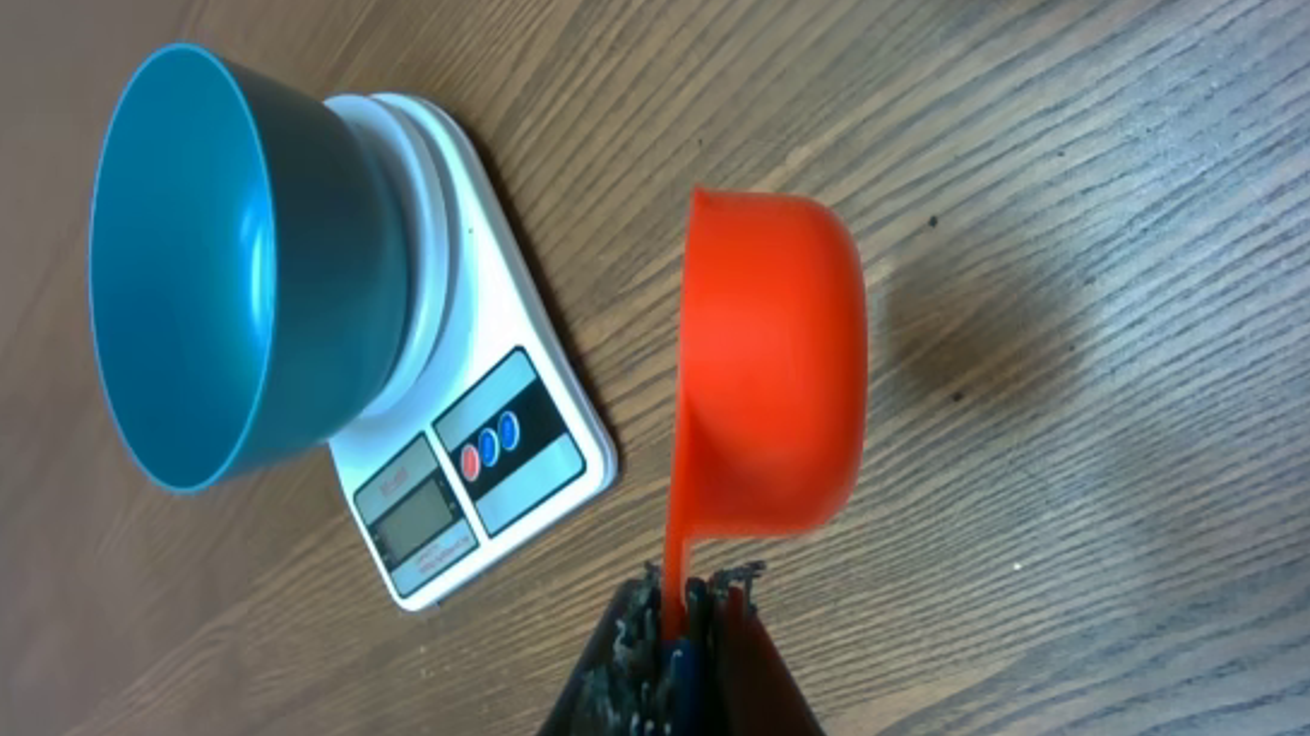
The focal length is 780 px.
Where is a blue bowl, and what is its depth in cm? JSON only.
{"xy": [246, 224], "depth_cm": 36.5}
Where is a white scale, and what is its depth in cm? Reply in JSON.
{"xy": [477, 453], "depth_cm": 31.7}
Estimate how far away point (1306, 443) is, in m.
0.18
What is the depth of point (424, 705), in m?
0.37
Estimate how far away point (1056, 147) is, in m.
0.21
